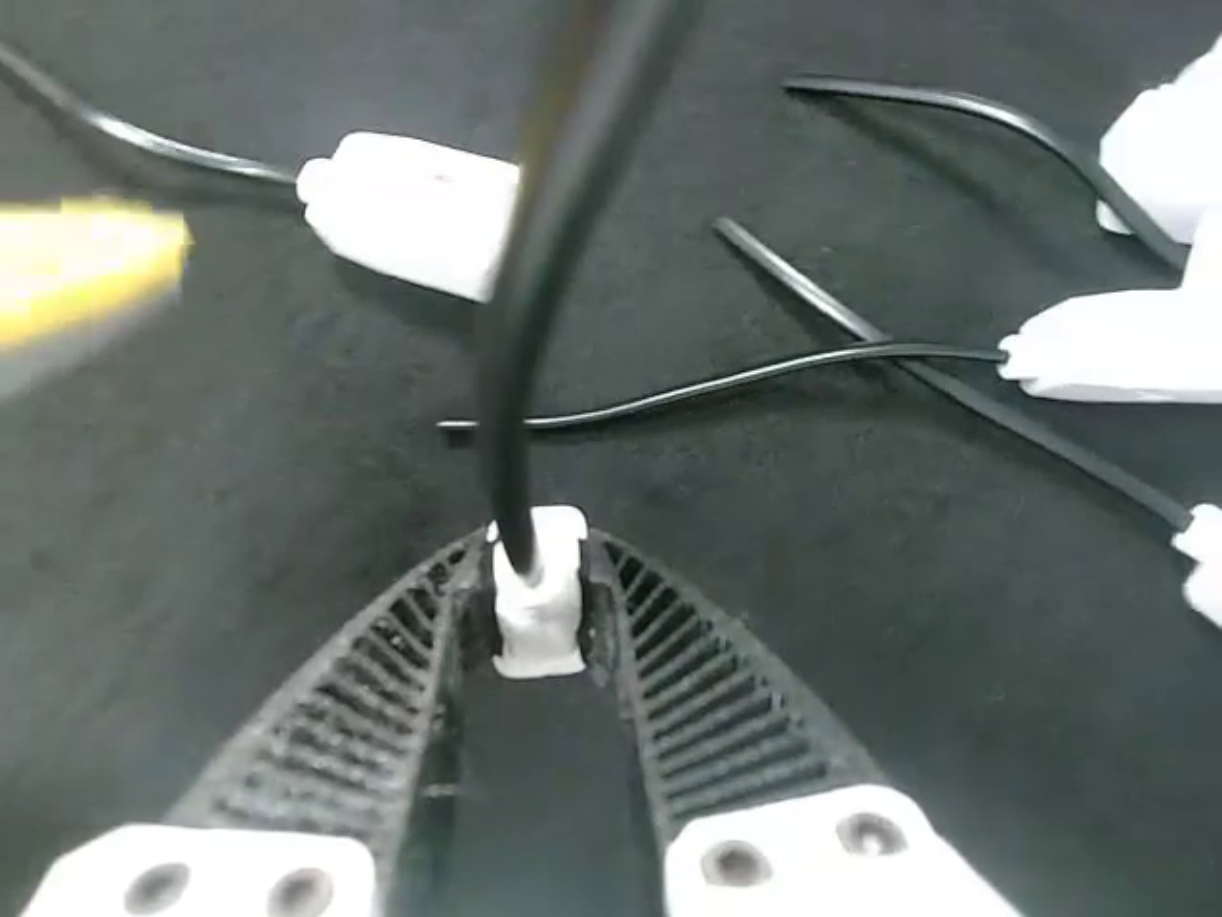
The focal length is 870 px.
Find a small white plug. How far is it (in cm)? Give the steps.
Pixel: (535, 612)
Opposite edges: (495, 592), (581, 592)
Apparent size = 581 − 495 = 86 px
True size ≈ 1.2 cm
Distance from the camera = focal length × true size ÷ apparent size = 870 × 1.2 ÷ 86 = 12.1 cm
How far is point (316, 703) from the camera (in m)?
0.092
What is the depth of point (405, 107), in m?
0.239
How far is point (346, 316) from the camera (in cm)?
22.3
